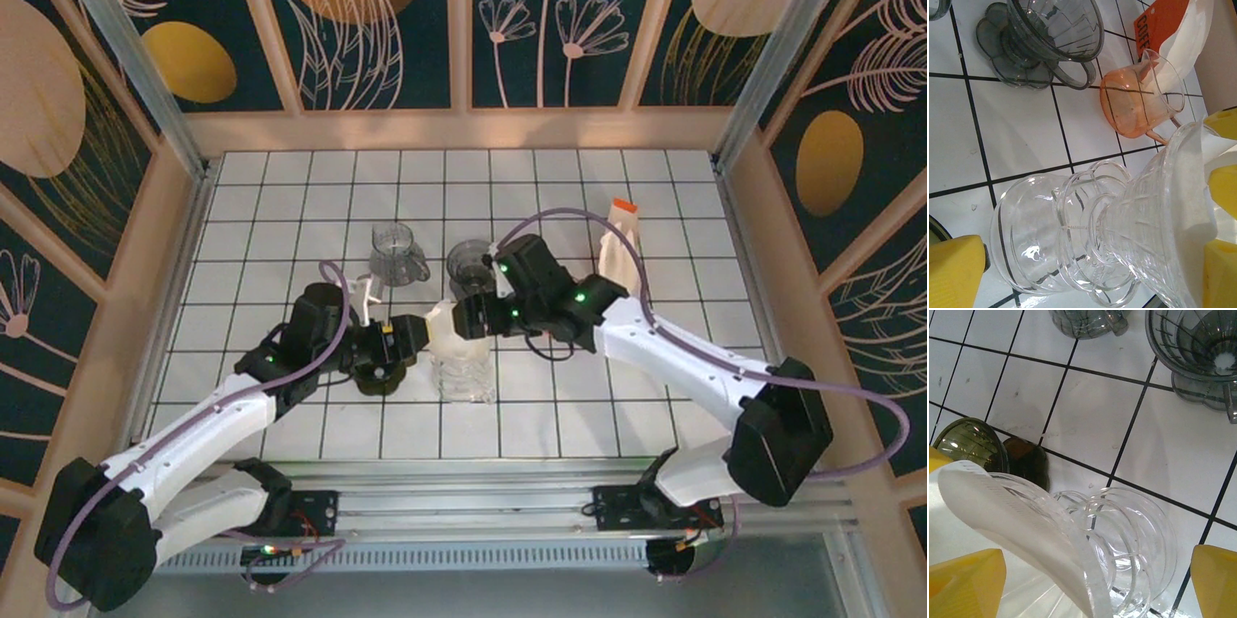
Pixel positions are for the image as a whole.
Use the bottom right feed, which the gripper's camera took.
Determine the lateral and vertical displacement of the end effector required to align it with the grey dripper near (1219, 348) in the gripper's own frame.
right: 112 millimetres, then up: 67 millimetres
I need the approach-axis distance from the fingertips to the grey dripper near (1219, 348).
180 millimetres
